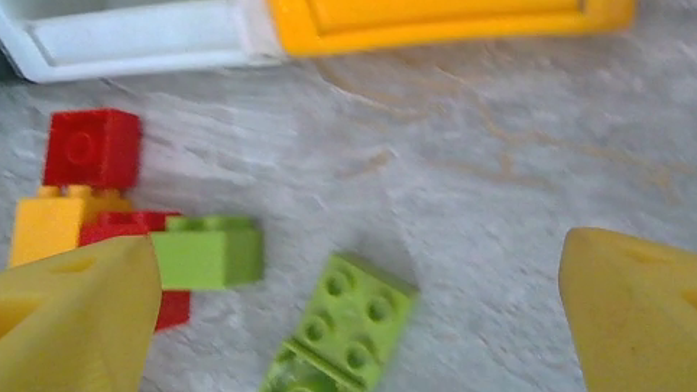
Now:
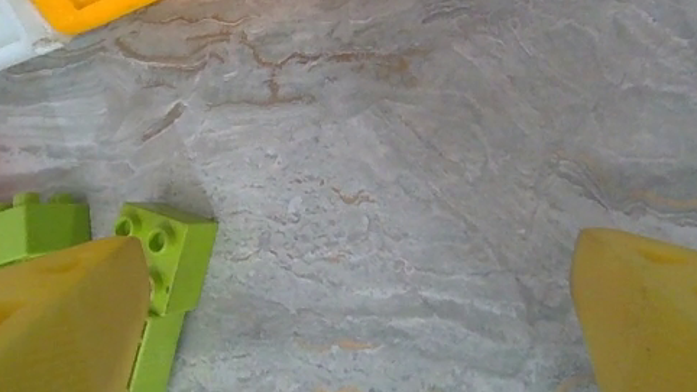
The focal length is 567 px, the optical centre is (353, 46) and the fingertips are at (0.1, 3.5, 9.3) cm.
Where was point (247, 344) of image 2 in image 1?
out of view
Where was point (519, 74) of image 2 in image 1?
out of view
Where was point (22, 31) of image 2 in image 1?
[245, 41]
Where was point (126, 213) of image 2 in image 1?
[338, 267]
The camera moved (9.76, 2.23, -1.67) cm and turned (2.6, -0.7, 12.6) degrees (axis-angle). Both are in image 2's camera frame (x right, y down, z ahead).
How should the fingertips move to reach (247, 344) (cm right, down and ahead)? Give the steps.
In image 1: out of view, so can't triangulate
Depth by eye ≈ 19.8 cm
Right of the camera = (x − centre x) × depth ÷ focal length = (247 − 353) × 19.8 ÷ 567 = -3.7 cm
Down from the camera = (y − centre y) × depth ÷ focal length = (344 − 46) × 19.8 ÷ 567 = 10.4 cm
From the fingertips = (right, down, depth) − fingertips = (-3.7, 10.4, 19.8) − (0.1, 3.5, 9.3) = (-3.8, 6.9, 10.5) cm
Would the fingertips close on that exact spot? no
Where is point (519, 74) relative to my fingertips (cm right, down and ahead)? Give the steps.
In image 1: out of view, so can't triangulate
Depth by eye ≈ 18.7 cm
Right of the camera = (x − centre x) × depth ÷ focal length = (519 − 353) × 18.7 ÷ 567 = 5.5 cm
Down from the camera = (y − centre y) × depth ÷ focal length = (74 − 46) × 18.7 ÷ 567 = 0.9 cm
From the fingertips = (right, down, depth) − fingertips = (5.5, 0.9, 18.7) − (0.1, 3.5, 9.3) = (5.4, -2.6, 9.4) cm
Would the fingertips close on that exact spot? no
